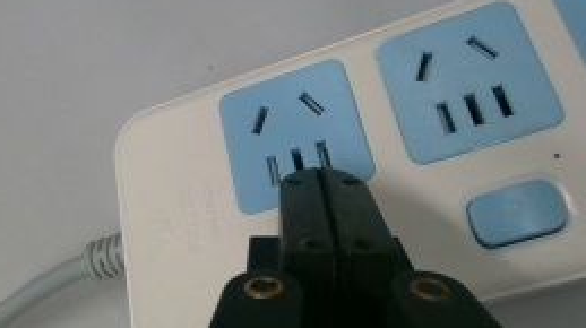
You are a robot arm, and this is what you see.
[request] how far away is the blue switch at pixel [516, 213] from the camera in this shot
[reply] 10.1 cm.
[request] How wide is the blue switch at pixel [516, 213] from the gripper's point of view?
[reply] 1.2 cm.
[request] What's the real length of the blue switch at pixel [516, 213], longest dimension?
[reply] 1.9 cm.
